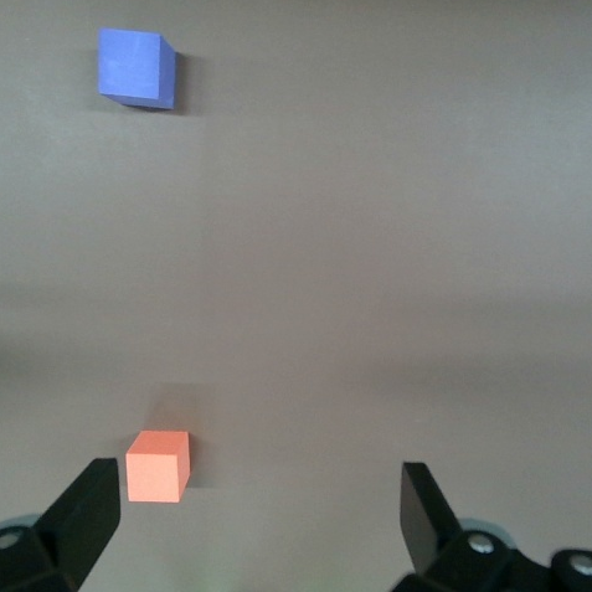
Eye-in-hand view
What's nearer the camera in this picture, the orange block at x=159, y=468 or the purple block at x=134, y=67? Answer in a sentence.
Looking at the orange block at x=159, y=468 and the purple block at x=134, y=67, what sits nearer the lens is the purple block.
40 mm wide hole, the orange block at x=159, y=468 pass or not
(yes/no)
no
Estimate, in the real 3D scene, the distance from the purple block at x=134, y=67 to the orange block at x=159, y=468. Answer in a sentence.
The vector from the purple block at x=134, y=67 to the orange block at x=159, y=468 has a length of 437 mm.
